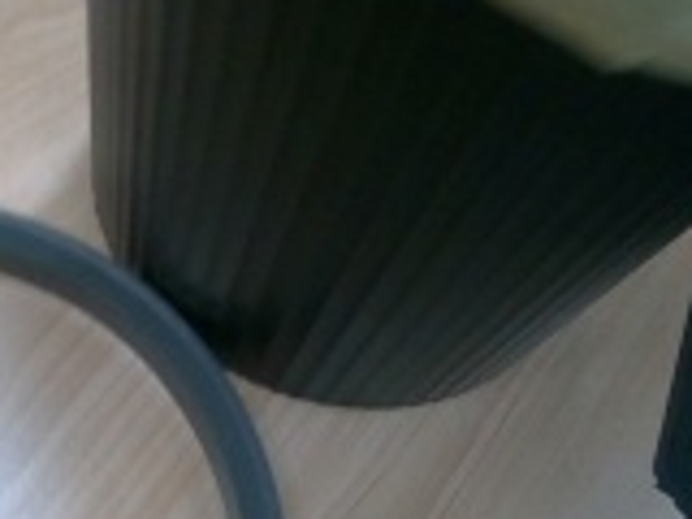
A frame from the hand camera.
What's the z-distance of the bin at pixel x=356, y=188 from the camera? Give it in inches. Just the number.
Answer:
8.9
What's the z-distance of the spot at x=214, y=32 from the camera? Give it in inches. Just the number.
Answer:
8.3
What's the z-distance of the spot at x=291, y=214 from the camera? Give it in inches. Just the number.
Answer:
9.6
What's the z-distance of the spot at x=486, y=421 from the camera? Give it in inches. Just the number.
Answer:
13.6
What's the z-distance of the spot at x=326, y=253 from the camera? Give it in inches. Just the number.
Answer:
9.9
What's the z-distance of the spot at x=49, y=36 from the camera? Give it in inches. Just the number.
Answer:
15.2
